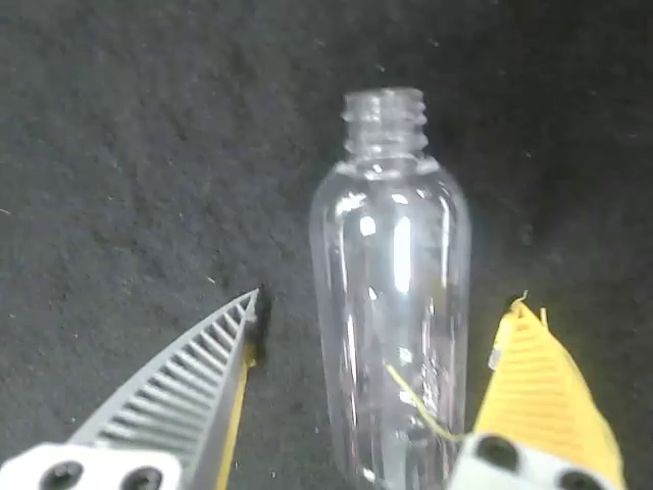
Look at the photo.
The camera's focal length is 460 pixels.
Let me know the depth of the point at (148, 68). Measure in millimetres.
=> 136 mm
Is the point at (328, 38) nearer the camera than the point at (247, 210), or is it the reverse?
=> the point at (328, 38)
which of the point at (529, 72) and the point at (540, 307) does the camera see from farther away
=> the point at (540, 307)
